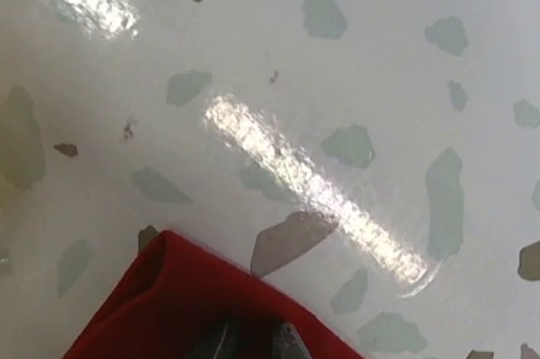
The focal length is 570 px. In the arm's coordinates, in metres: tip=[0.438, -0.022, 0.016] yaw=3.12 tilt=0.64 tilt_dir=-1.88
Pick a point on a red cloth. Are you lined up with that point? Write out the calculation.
Red cloth: at (179, 289)
Spot straight below the gripper: (251, 329)
Error right in the picture ~ -0.018 m
Error up in the picture ~ 0.013 m
Picture right, in the arm's axes = (cos(yaw), sin(yaw)) = (cos(3.12), sin(3.12)) = (-1.000, 0.022)
Picture up, in the arm's axes = (-sin(yaw), cos(yaw)) = (-0.022, -1.000)
Move = error right * picture right + error up * picture up = -0.018 * (-1.000, 0.022) + 0.013 * (-0.022, -1.000) = (0.018, -0.013) m
New position = tip + move = (0.438, -0.022) + (0.018, -0.013) = (0.456, -0.035) m
Length of the move = sqrt(0.018**2 + (-0.013)**2) = 0.022 m
Lined up (within 0.02 m)? 0.022 >= 0.02, so no
